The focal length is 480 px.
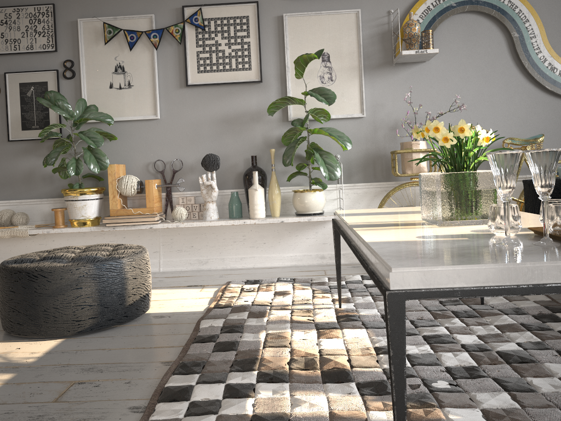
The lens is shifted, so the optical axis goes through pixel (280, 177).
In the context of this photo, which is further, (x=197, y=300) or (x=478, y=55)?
(x=478, y=55)

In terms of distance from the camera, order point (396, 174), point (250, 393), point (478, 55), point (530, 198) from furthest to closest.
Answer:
point (478, 55) → point (396, 174) → point (530, 198) → point (250, 393)

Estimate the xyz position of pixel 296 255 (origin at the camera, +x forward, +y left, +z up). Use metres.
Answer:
(3.67, -0.12, -0.59)

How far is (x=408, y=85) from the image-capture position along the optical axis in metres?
3.64

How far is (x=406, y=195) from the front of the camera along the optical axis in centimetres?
365

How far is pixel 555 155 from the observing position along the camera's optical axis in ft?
3.67

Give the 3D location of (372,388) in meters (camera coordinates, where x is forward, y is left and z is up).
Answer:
(1.52, -0.29, -0.66)

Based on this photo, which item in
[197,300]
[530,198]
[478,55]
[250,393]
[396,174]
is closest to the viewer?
[250,393]

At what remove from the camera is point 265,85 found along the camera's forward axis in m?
3.67

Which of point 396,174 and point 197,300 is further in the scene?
point 396,174

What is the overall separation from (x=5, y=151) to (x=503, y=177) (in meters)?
3.72

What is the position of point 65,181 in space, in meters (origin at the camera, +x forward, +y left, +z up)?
(3.73, 1.66, -0.03)

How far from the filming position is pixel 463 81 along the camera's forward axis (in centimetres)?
362

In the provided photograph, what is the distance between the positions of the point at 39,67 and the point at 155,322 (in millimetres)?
2396

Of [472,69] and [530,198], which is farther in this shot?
[472,69]

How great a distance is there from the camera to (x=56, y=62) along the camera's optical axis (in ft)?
12.2

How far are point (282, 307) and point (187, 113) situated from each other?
1837mm

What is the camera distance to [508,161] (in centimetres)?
114

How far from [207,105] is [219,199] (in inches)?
28.3

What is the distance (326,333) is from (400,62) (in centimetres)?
228

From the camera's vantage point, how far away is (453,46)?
362 cm

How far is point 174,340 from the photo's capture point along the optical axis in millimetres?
2119

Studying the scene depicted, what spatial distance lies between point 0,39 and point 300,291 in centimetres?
298
